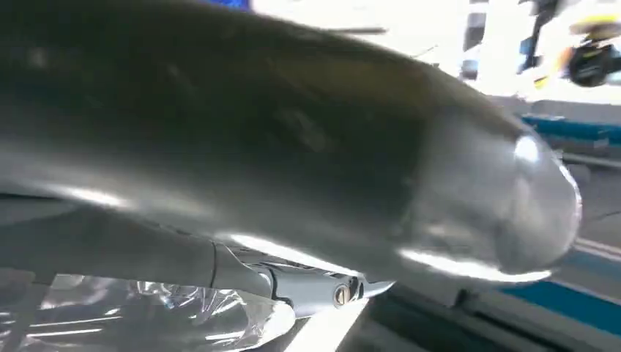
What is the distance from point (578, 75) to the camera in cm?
145.1

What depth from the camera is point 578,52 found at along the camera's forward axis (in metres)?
1.41
